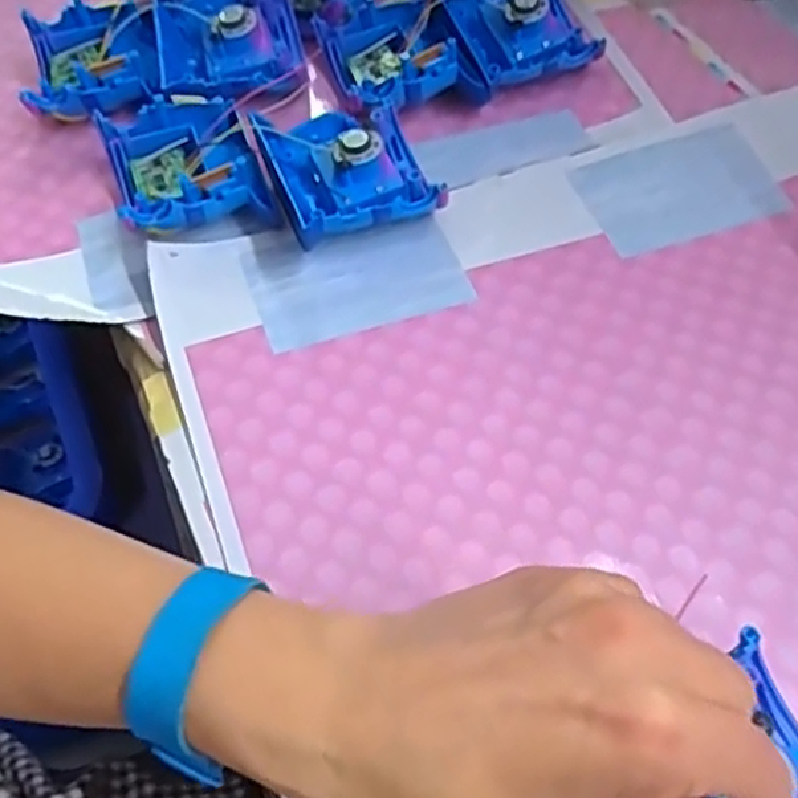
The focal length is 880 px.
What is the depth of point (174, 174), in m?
0.46
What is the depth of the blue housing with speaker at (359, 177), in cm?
47.9
